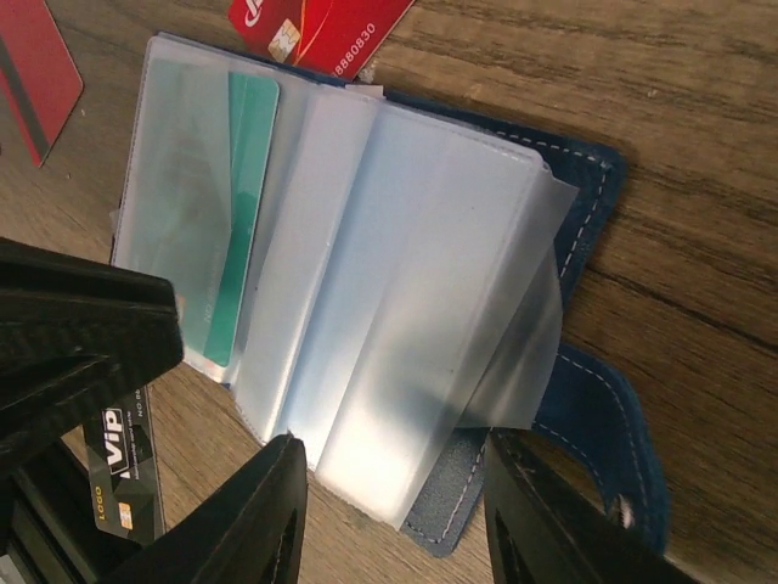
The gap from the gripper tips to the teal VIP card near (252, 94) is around 10.2 cm.
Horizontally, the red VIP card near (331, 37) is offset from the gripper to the left.
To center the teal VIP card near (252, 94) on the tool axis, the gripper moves 3.9 cm left and 6.6 cm up.
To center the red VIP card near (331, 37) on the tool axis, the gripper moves 1.8 cm left and 8.0 cm up.
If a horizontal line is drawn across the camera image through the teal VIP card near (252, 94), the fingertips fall below it.
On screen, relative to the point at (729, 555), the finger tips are higher.
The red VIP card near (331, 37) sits 12.9 cm from the camera.
